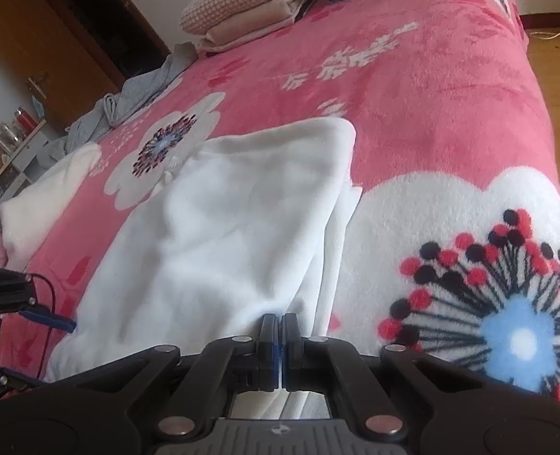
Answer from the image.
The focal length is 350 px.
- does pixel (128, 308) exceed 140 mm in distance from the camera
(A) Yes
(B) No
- A
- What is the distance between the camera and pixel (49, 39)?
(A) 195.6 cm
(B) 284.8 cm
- A
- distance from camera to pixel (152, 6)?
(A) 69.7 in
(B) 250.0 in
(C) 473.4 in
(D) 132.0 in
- A
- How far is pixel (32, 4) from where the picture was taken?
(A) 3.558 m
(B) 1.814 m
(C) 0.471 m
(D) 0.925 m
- B
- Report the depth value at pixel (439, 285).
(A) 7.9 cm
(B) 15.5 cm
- B
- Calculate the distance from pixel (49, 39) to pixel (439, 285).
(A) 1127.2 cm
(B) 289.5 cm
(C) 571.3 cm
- B
